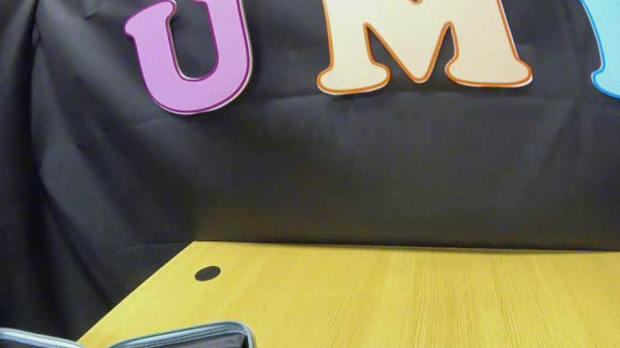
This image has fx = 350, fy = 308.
| the spot at column 232, row 157 distance from lens | 71 cm |
| 3D distance between the spot at column 265, row 57 and the spot at column 450, row 236 | 53 cm |
| closest between the spot at column 379, row 228 and the spot at column 618, row 323 | the spot at column 618, row 323 |
| the spot at column 498, row 307 compared to the spot at column 265, row 57, nearer | the spot at column 498, row 307 |
| measured distance the spot at column 618, row 323 to the spot at column 307, row 7 | 80 cm |
| line length the spot at column 498, row 307 to the spot at column 232, row 157 | 58 cm |
